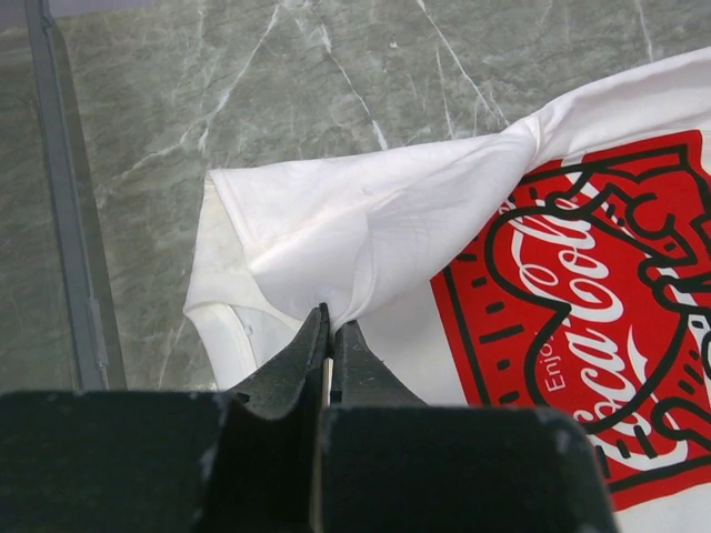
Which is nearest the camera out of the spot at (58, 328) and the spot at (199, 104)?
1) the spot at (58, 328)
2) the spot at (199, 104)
1)
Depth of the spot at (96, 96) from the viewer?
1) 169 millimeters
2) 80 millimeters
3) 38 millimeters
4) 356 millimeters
4)
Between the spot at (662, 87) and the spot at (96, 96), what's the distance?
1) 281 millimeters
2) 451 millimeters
2)
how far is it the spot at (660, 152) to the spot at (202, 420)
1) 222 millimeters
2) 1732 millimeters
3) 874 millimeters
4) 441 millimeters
4)
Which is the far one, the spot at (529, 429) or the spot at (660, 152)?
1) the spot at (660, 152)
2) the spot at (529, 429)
1)
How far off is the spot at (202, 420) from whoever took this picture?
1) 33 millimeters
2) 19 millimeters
1)
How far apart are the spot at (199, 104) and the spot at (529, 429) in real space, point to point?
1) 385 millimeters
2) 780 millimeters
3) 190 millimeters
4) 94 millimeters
1)
